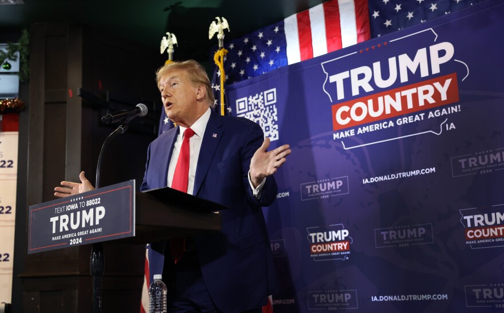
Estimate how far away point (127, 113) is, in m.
2.168
